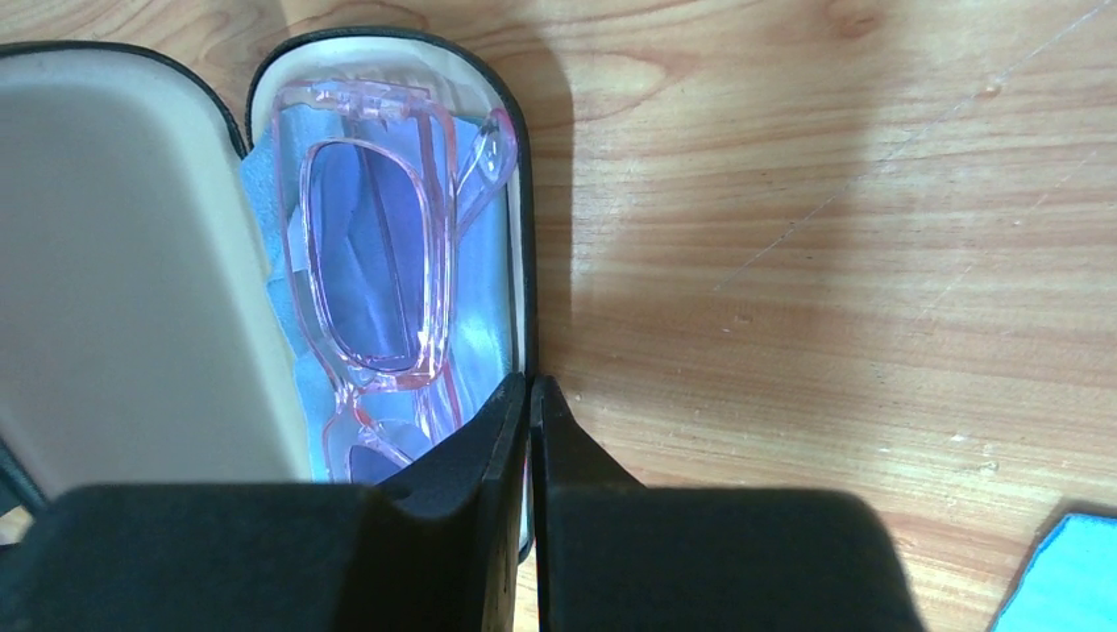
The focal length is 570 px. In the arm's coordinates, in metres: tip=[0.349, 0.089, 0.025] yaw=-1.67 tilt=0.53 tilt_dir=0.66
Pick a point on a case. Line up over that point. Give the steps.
Case: pixel (149, 395)
Where the gripper would land: (539, 375)
Offset right in the image ~ -0.124 m
Offset up in the image ~ -0.021 m
Image right, in the arm's axes = (cos(yaw), sin(yaw)) = (cos(-1.67), sin(-1.67)) = (-0.099, -0.995)
Image up, in the arm's axes = (-sin(yaw), cos(yaw)) = (0.995, -0.099)
Move = offset right * image right + offset up * image up = -0.124 * (-0.099, -0.995) + (-0.021) * (0.995, -0.099) = (-0.009, 0.125) m
New position = tip + move = (0.349, 0.089) + (-0.009, 0.125) = (0.340, 0.214) m
Length of the move = sqrt((-0.009)**2 + 0.125**2) = 0.125 m
Lined up to begin with (within 0.02 m)? 0.125 >= 0.02, so no
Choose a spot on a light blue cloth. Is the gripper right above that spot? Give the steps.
Light blue cloth: pixel (1064, 599)
Where the gripper would land: (539, 375)
Offset right in the image ~ 0.127 m
Offset up in the image ~ -0.028 m
Image right, in the arm's axes = (cos(yaw), sin(yaw)) = (cos(-1.67), sin(-1.67)) = (-0.099, -0.995)
Image up, in the arm's axes = (-sin(yaw), cos(yaw)) = (0.995, -0.099)
Move = offset right * image right + offset up * image up = 0.127 * (-0.099, -0.995) + (-0.028) * (0.995, -0.099) = (-0.040, -0.124) m
New position = tip + move = (0.349, 0.089) + (-0.040, -0.124) = (0.309, -0.035) m
Length of the move = sqrt((-0.040)**2 + (-0.124)**2) = 0.130 m
Lined up (within 0.02 m)? 0.130 >= 0.02, so no
